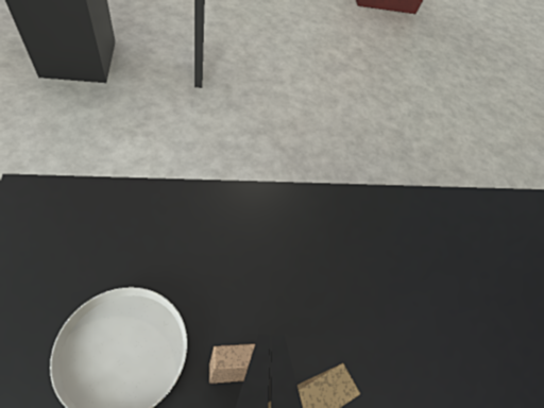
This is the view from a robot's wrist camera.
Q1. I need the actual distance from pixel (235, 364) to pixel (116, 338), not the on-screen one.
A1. about 17.1 cm

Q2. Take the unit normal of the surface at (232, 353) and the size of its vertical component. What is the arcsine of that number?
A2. about 90 deg

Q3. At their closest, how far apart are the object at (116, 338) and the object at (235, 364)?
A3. about 2.8 cm

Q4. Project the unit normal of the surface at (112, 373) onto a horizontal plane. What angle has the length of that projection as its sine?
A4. about 0 deg

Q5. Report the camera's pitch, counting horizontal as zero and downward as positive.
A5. about 56 deg

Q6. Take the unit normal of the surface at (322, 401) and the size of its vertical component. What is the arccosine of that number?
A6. about 0 deg

